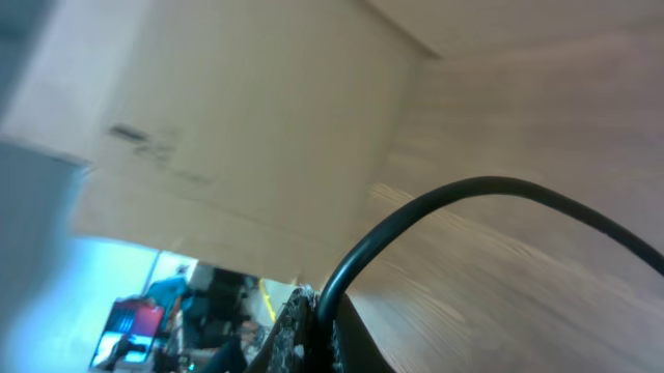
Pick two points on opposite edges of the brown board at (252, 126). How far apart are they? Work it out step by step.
True size ≈ 65.4 cm
Opposite edges: (120, 86), (375, 164)
Size in the image = √((375 - 120)² + (164 - 86)²) = 267 px
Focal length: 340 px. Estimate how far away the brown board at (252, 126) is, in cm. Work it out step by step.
Depth = focal length × true size / size in the image = 340 × 65.4 / 267 = 83.3 cm
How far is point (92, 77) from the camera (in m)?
0.69
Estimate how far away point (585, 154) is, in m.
0.51
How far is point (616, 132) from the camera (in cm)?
48.8
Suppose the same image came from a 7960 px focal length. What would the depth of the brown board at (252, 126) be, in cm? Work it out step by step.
Depth = focal length × true size / size in the image = 7960 × 65.4 / 267 = 1949.8 cm
